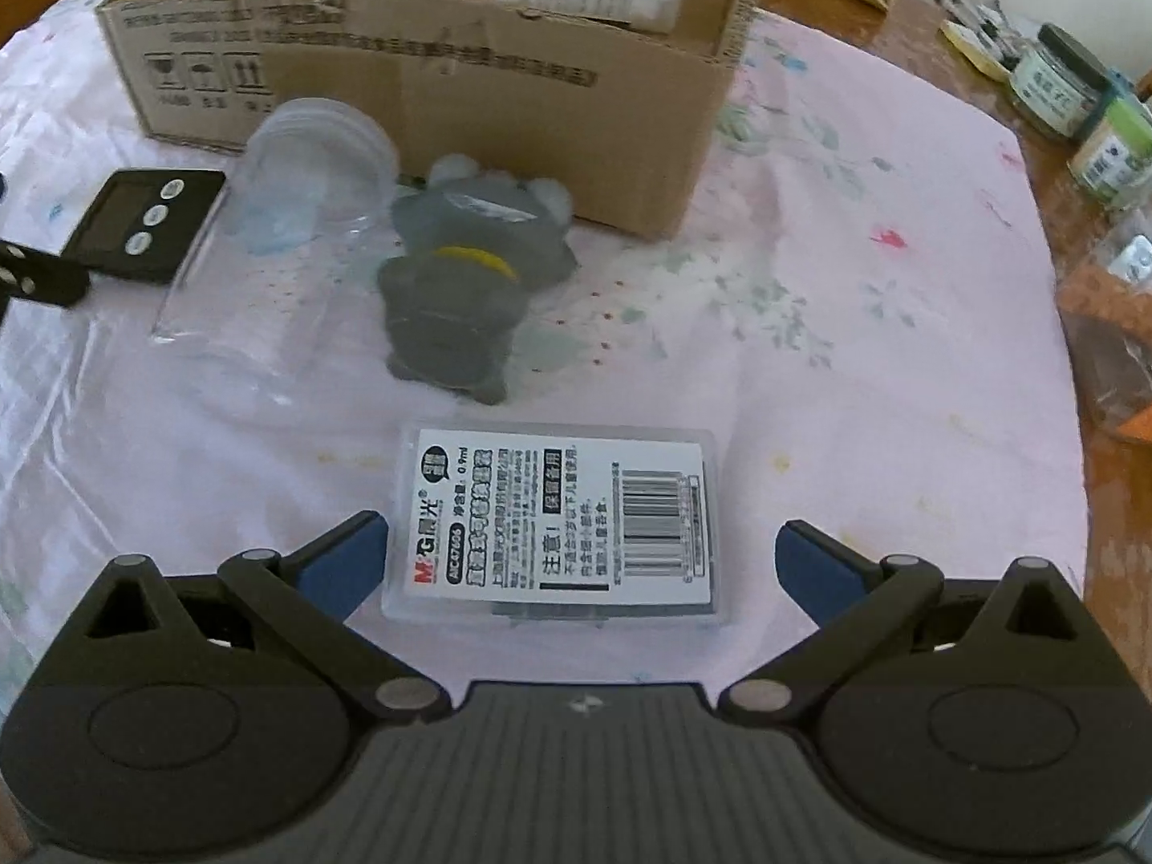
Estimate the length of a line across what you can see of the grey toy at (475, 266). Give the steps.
Physical span ≈ 6.2 cm
Edges: (443, 388), (501, 172)
Span in pixels = sqrt((501 - 443)^2 + (388 - 172)^2) = 224 px
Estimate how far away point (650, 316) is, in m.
0.19
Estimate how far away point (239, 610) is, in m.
0.07
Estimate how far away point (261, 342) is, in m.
0.12
